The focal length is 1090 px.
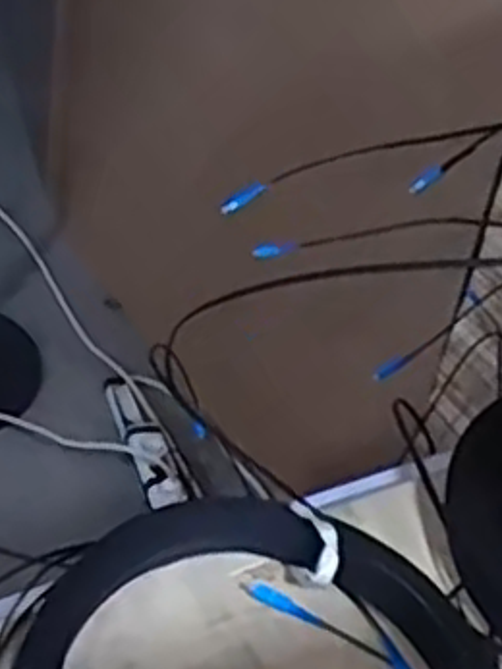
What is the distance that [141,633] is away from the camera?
2.400 ft

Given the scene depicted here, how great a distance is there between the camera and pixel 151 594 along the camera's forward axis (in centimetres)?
74.7

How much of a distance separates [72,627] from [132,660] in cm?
4.5

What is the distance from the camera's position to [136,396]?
208.0 cm

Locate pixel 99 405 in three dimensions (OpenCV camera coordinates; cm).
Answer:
(-32.7, 15.3, 233.3)

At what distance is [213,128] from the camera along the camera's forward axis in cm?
196.8

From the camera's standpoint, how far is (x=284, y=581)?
779 millimetres

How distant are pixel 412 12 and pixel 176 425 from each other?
33.15 inches

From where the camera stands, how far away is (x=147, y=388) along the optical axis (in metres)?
2.12

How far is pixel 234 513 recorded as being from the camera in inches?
30.57

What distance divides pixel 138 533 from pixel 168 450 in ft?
3.66

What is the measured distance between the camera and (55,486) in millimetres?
1804

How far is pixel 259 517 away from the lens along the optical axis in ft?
2.56

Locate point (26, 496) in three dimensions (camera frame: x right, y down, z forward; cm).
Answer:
(-37.4, 26.9, 179.8)

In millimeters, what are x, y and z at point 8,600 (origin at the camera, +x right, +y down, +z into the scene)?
(-168, 184, 750)

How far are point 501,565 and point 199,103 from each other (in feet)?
4.44
